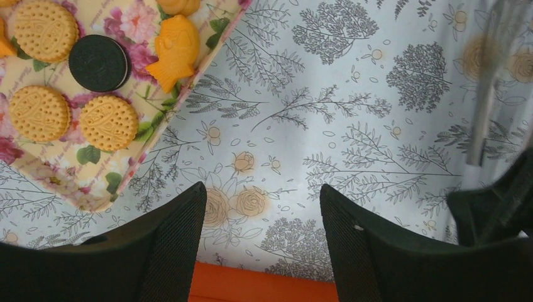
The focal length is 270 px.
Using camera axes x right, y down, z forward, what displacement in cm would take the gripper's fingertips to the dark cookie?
(-13.7, -9.6, 7.0)
